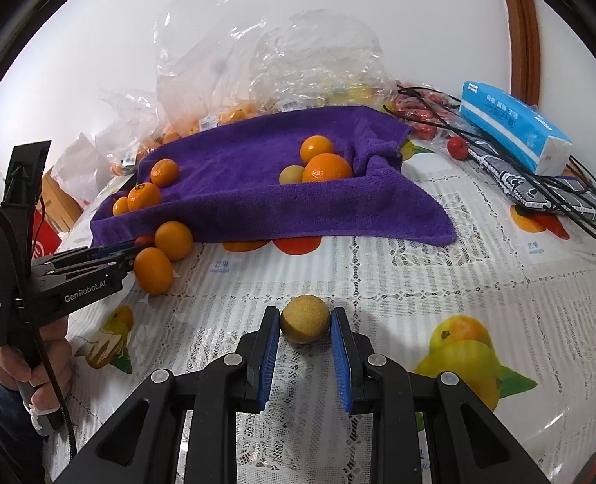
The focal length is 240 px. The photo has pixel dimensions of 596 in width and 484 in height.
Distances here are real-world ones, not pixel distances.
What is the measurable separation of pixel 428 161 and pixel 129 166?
20.44 inches

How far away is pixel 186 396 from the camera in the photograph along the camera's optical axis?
62mm

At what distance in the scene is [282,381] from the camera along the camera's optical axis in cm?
10.8

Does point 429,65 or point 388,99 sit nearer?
point 388,99

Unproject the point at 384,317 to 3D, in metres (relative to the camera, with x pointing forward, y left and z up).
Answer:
(0.123, -0.048, -0.041)

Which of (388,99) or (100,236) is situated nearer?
(100,236)

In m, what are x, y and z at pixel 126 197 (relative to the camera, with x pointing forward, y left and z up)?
(0.243, 0.214, 0.058)

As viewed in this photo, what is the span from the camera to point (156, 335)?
0.141 m

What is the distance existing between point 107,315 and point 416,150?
0.359 metres

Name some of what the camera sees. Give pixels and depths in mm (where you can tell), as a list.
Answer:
- tan round fruit [304, 318]: 110 mm
- blue tissue pack [512, 124]
- red cherry tomato [456, 146]: 214 mm
- lace tablecloth [418, 280]

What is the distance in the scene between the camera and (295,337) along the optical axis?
0.111 m

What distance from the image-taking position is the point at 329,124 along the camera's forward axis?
11.57 inches

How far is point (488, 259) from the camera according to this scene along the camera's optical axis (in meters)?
0.128

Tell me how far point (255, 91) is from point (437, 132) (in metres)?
0.273

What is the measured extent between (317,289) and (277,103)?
0.309m

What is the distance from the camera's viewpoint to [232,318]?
0.463 feet

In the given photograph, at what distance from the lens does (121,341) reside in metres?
0.139

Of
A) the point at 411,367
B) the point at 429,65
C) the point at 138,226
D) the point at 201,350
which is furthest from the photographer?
the point at 429,65
